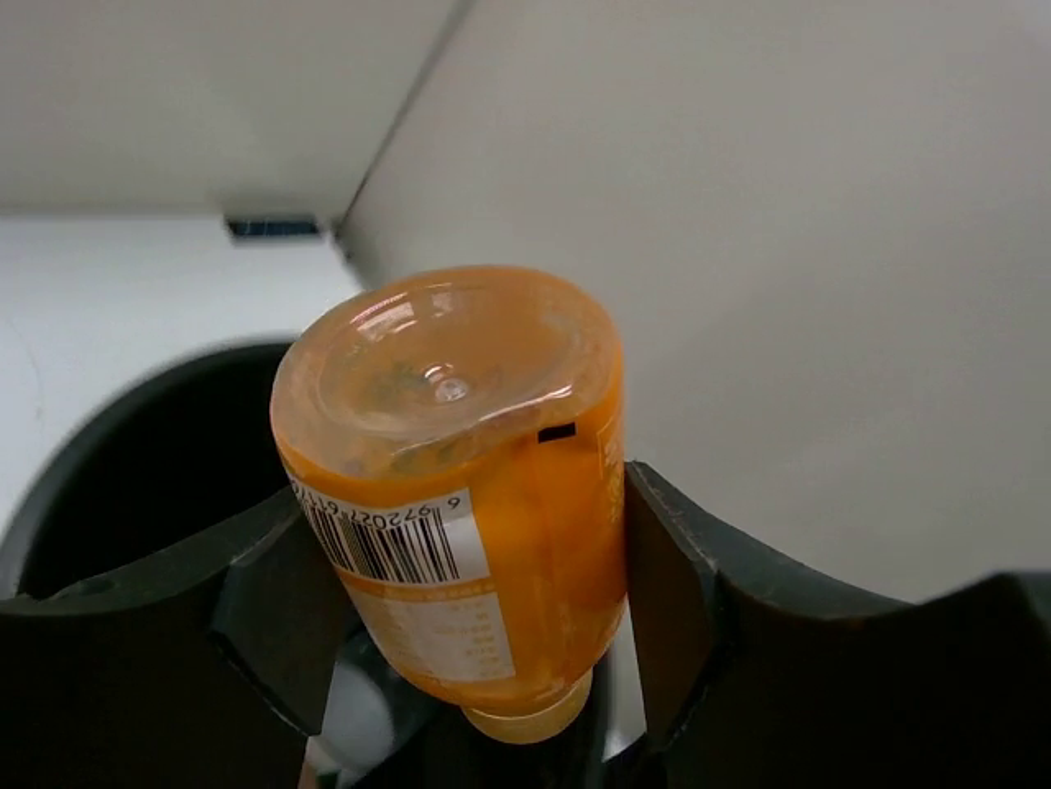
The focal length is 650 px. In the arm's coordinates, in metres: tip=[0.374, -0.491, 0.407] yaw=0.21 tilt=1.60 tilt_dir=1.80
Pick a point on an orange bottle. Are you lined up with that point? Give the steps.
Orange bottle: at (447, 406)
Going straight down, the gripper lands at: (105, 764)
Gap right in the image: about -0.031 m (measured parallel to the ground, though from here the point appears right of the landing spot)
Gap up in the image: about -0.018 m (measured parallel to the ground, though from here the point appears above the landing spot)
Image right, in the arm's axes = (cos(yaw), sin(yaw)) = (cos(0.21), sin(0.21)) = (0.978, 0.208)
Image up, in the arm's axes = (-sin(yaw), cos(yaw)) = (-0.208, 0.978)
Move = gap right * image right + gap up * image up = -0.031 * (0.978, 0.208) + (-0.018) * (-0.208, 0.978) = (-0.027, -0.024) m
New position = tip + move = (0.374, -0.491) + (-0.027, -0.024) = (0.347, -0.515) m
Length of the move = sqrt((-0.027)^2 + (-0.024)^2) = 0.036 m
Lined up (within 0.02 m)? 0.036 >= 0.02, so no
